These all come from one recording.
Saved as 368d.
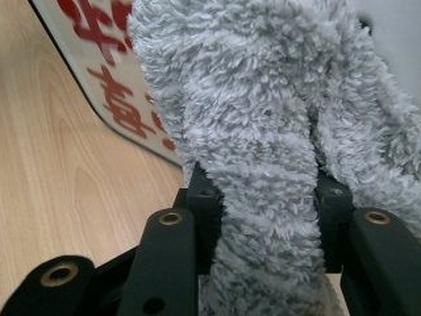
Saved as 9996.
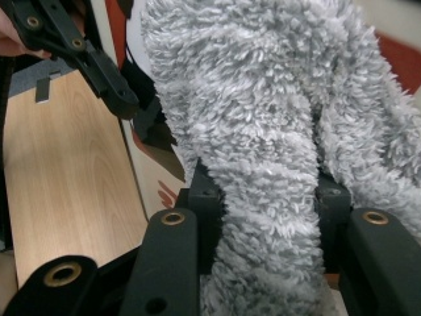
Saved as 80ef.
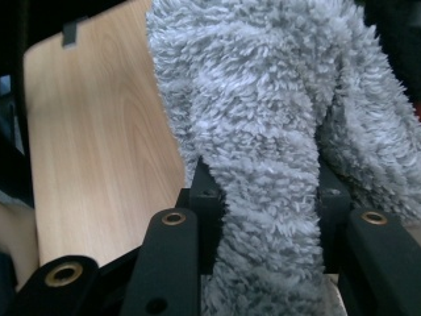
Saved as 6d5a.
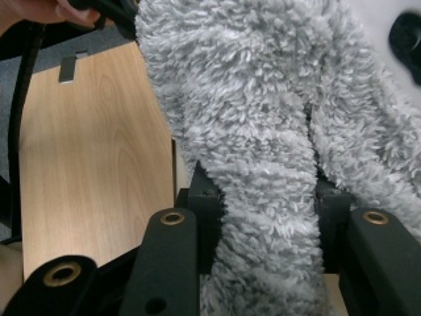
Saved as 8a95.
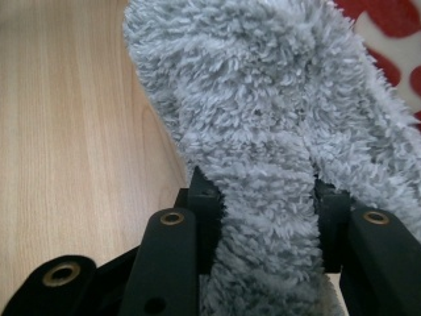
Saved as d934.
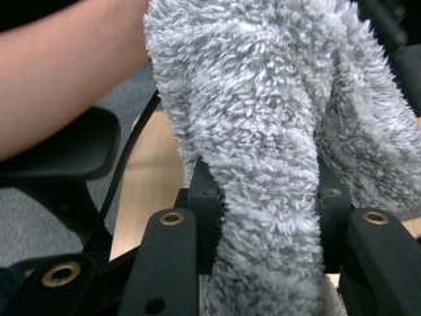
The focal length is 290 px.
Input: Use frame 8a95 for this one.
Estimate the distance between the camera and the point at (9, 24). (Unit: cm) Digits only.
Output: 26.8
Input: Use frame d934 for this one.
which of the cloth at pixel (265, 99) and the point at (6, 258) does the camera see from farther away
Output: point at (6, 258)
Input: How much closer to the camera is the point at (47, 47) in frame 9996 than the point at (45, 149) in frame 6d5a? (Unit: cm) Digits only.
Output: 20.8
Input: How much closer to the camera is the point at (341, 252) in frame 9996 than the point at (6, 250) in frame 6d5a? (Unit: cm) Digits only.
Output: 25.2
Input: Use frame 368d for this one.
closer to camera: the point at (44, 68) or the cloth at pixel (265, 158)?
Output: cloth at pixel (265, 158)
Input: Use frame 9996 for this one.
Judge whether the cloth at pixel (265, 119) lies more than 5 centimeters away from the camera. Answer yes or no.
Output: yes
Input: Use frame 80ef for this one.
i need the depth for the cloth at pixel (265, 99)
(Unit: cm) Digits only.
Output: 7.4
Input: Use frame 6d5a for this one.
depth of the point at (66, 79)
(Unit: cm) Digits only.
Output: 42.0
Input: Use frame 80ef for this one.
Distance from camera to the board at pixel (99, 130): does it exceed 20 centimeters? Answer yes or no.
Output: yes
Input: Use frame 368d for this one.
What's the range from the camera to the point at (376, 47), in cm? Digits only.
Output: 6.2
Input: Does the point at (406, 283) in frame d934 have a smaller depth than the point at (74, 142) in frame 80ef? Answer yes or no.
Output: yes
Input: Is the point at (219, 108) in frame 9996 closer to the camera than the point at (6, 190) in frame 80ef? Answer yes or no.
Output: yes
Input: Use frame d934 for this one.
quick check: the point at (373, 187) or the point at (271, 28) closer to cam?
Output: point at (271, 28)
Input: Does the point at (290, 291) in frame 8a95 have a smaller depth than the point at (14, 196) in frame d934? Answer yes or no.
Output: yes
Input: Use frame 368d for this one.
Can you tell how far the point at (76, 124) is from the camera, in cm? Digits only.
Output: 26.7
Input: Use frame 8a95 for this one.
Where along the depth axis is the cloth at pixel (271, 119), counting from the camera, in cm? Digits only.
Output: 7.7
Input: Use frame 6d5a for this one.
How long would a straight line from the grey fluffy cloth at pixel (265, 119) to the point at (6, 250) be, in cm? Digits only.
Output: 36.1
